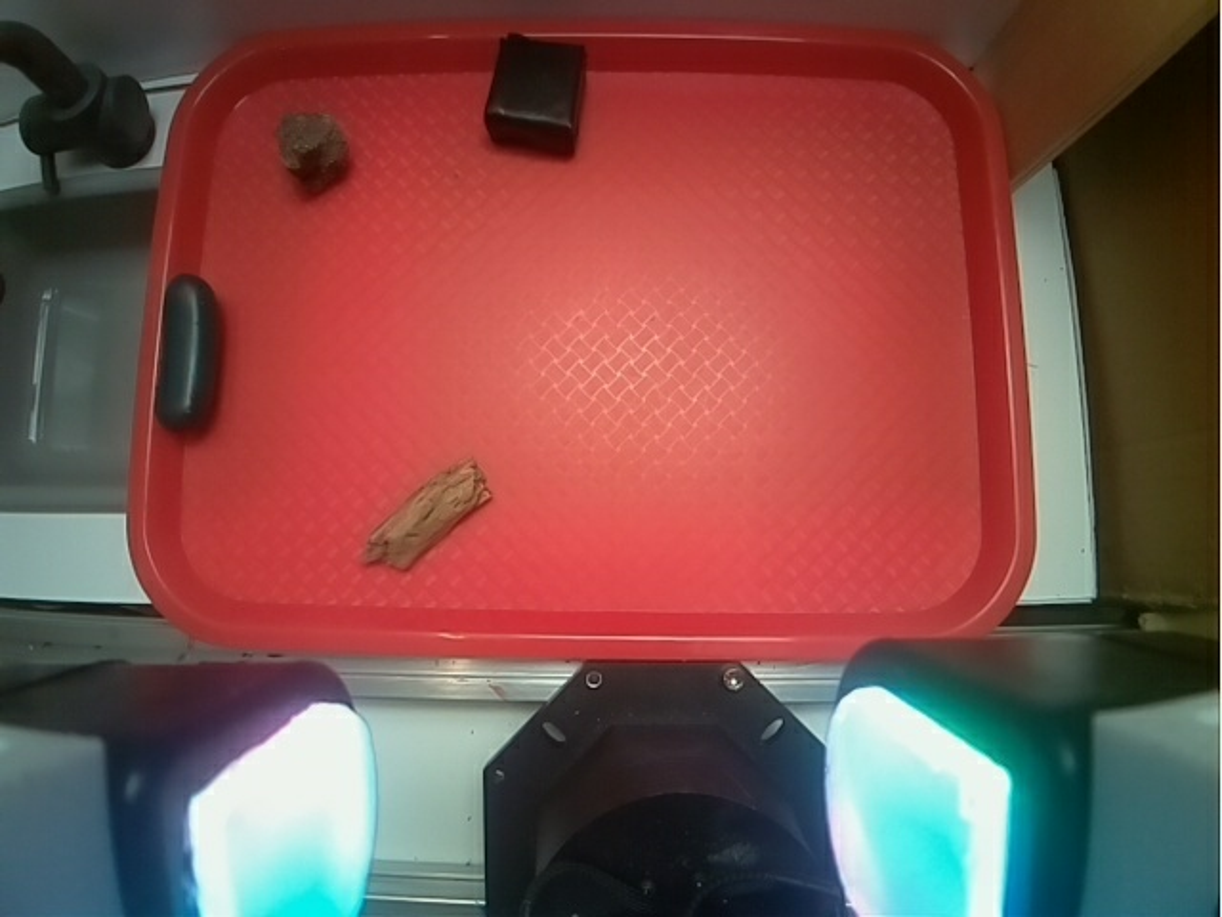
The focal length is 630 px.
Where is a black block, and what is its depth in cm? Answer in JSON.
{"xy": [535, 90], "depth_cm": 27.1}
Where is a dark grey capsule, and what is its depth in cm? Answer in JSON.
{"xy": [186, 350], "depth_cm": 26.2}
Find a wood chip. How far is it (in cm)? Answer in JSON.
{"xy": [426, 514], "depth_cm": 26.4}
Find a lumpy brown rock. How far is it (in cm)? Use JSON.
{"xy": [314, 146], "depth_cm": 27.0}
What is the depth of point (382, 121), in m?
0.29
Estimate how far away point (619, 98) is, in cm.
28.6
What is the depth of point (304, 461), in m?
0.27
